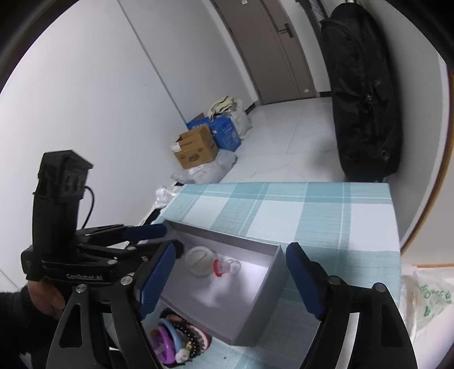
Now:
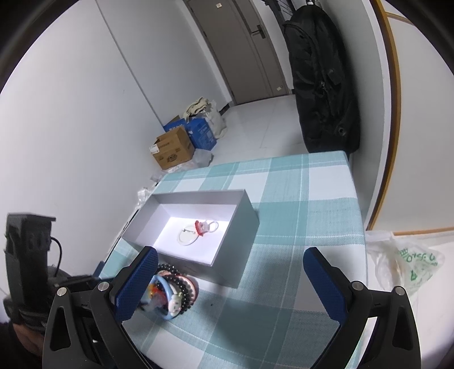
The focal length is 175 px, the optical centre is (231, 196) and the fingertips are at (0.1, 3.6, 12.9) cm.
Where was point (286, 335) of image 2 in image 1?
out of view
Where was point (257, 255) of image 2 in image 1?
[283, 313]
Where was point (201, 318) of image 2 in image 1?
[211, 368]
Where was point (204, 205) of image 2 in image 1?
[228, 245]
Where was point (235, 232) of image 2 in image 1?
[264, 297]
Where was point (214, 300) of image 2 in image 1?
[227, 354]
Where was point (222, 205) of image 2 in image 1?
[250, 251]
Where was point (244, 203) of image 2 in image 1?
[278, 261]
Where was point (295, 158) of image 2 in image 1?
[335, 187]
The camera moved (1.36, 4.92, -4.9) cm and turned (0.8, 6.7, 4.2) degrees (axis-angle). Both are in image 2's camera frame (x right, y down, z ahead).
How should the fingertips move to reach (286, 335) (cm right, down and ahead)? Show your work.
In image 1: out of view, so can't triangulate
Depth by eye ≈ 11.9 cm
Right of the camera ≈ 5.1 cm
Down from the camera ≈ 13.0 cm
Offset = (right, down, depth) − fingertips = (5.1, 13.0, 11.9) − (0.1, 3.6, 12.9) = (5.0, 9.4, -1.0) cm
Between the fingers? no
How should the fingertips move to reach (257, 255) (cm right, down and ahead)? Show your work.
In image 1: (283, 313)
Lens distortion: too large to triangulate
Depth by eye ≈ 20.0 cm
Right of the camera ≈ 3.1 cm
Down from the camera ≈ 7.0 cm
Offset = (right, down, depth) − fingertips = (3.1, 7.0, 20.0) − (0.1, 3.6, 12.9) = (3.0, 3.4, 7.1) cm
Between the fingers? no
